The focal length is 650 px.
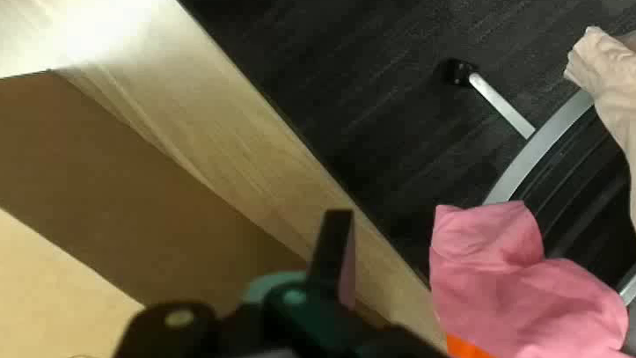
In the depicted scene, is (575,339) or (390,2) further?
(390,2)

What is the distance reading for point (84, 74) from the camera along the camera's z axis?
0.736 m

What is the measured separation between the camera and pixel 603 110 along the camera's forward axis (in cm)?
47.8

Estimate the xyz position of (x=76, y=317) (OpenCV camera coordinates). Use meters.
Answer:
(-0.169, 0.098, 0.495)

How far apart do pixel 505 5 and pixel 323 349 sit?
148.4 centimetres

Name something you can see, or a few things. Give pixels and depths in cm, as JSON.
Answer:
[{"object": "pink cloth", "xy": [518, 300], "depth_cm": 38.9}]

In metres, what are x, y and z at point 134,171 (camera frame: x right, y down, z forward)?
(-0.177, -0.008, 0.663)

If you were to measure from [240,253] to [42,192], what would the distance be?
20.3cm

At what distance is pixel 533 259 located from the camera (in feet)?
1.429

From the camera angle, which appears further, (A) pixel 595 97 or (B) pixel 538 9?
(B) pixel 538 9

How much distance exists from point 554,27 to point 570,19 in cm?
4.2

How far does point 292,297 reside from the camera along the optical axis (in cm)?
11.6

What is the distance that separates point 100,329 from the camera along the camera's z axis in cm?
49.5

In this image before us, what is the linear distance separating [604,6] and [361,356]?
1.592 m

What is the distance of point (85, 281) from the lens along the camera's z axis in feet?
1.599

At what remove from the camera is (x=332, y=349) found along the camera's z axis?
0.320ft

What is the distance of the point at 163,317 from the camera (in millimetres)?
110

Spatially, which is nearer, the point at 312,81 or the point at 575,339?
the point at 575,339
